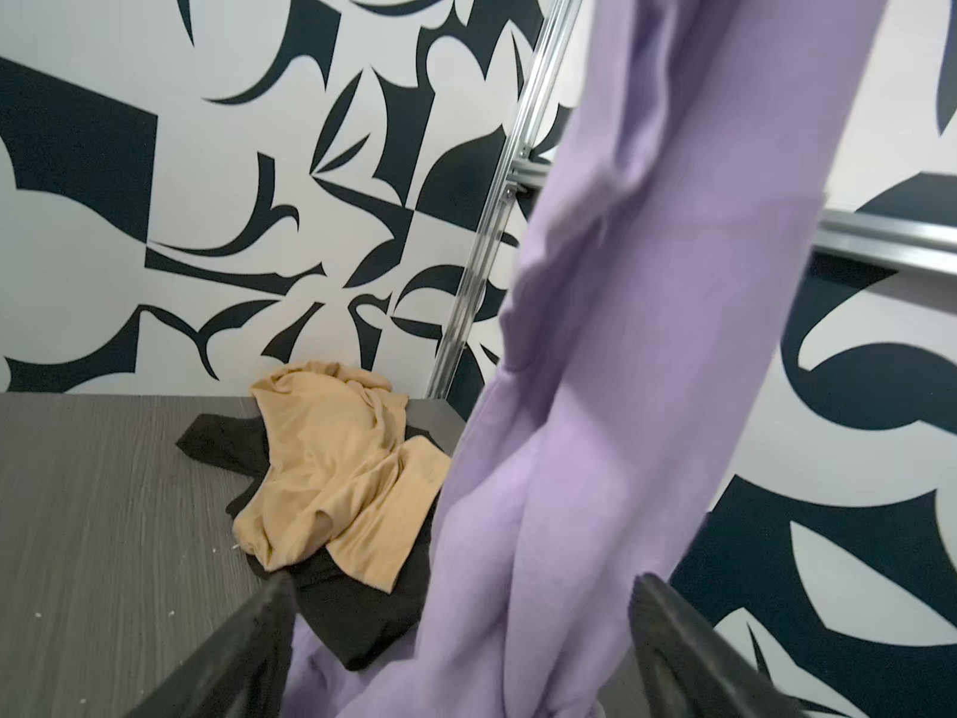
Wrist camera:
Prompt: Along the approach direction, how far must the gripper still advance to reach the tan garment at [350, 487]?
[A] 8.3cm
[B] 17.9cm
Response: [B] 17.9cm

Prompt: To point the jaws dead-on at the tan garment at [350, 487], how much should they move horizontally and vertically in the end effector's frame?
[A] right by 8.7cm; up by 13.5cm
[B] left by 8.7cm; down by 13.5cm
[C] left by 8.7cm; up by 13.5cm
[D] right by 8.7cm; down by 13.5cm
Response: [B] left by 8.7cm; down by 13.5cm

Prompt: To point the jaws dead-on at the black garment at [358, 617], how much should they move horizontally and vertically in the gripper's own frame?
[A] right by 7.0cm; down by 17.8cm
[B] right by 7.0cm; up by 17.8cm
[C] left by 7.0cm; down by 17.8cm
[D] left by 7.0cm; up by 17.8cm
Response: [C] left by 7.0cm; down by 17.8cm

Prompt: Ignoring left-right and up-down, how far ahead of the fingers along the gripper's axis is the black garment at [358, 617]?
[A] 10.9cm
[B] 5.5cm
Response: [A] 10.9cm

